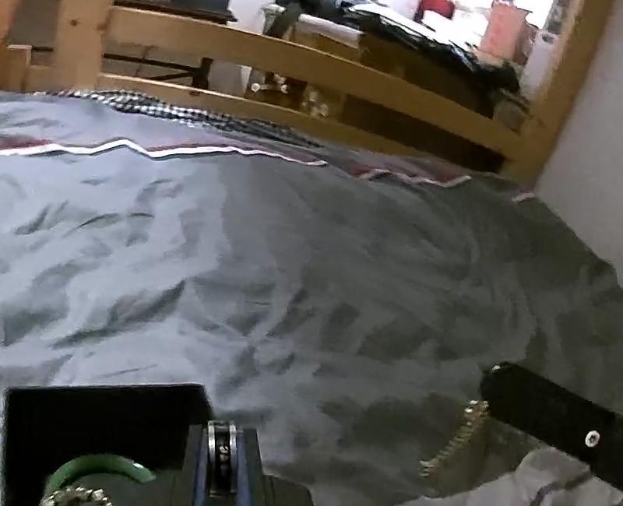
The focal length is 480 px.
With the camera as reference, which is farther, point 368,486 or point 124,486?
point 368,486

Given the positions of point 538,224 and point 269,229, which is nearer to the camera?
point 269,229

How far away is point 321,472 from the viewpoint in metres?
0.317

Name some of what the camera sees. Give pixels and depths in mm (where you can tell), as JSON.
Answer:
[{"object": "silver bead chain", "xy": [75, 502]}, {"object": "bed", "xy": [153, 282], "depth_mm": 390}, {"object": "rumpled grey duvet", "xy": [91, 251], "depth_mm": 404}, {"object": "gold chain", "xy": [453, 442]}, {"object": "open black jewelry box", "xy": [107, 438], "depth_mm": 253}]

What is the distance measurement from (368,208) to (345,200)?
0.113ft

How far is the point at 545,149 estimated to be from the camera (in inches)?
46.53

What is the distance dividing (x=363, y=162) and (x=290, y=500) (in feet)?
2.393

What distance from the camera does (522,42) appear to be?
51.73 inches

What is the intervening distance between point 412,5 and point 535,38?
807mm

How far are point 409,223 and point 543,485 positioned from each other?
39.7 cm

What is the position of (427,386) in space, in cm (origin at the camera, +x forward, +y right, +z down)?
(43.2, 11.1, 12.1)

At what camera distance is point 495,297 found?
650mm

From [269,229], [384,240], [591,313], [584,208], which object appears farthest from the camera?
[584,208]

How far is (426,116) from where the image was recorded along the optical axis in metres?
1.076

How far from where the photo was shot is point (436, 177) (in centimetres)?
84.2

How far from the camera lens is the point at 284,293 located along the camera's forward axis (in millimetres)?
461

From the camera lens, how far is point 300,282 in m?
0.485

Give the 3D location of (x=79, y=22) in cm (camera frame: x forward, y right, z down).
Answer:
(76.4, -40.9, -45.9)
